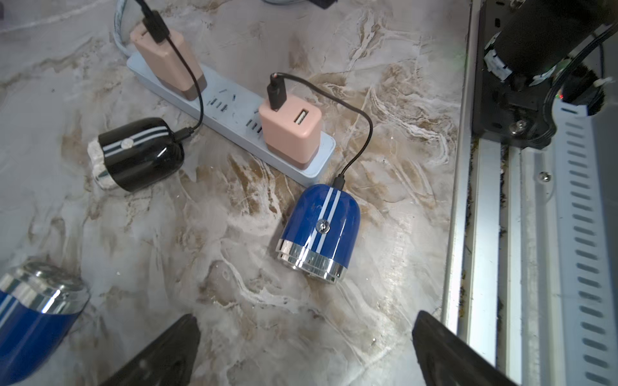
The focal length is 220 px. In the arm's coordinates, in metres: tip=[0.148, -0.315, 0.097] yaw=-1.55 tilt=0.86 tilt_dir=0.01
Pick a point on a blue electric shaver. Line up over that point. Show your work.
Blue electric shaver: at (318, 237)
Spot straight below the gripper: (304, 310)
Error right in the image ≈ 0.010 m
Error up in the image ≈ 0.047 m
Image right, in the arm's axes = (cos(yaw), sin(yaw)) = (cos(-1.55), sin(-1.55)) = (0.021, -1.000)
Image up, in the arm's axes = (-sin(yaw), cos(yaw)) = (1.000, 0.021)
Move = error right × image right + error up × image up = 0.010 × (0.021, -1.000) + 0.047 × (1.000, 0.021) = (0.047, -0.009) m
Target = tip + move = (0.148, -0.315) + (0.047, -0.009) = (0.195, -0.324) m
Distance to move = √(0.047² + (-0.009)²) = 0.048 m
Already lined up (within 0.02 m)? 0.048 ≥ 0.02, so no
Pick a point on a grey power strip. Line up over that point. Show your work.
Grey power strip: at (230, 103)
Spot straight below the gripper: (304, 310)
Error right in the image ≈ -0.070 m
Error up in the image ≈ 0.167 m
Image right, in the arm's axes = (cos(yaw), sin(yaw)) = (cos(-1.55), sin(-1.55)) = (0.021, -1.000)
Image up, in the arm's axes = (-sin(yaw), cos(yaw)) = (1.000, 0.021)
Move = error right × image right + error up × image up = -0.070 × (0.021, -1.000) + 0.167 × (1.000, 0.021) = (0.166, 0.074) m
Target = tip + move = (0.148, -0.315) + (0.166, 0.074) = (0.314, -0.241) m
Distance to move = √(0.166² + 0.074²) = 0.182 m
Already lined up (within 0.02 m)? 0.182 ≥ 0.02, so no
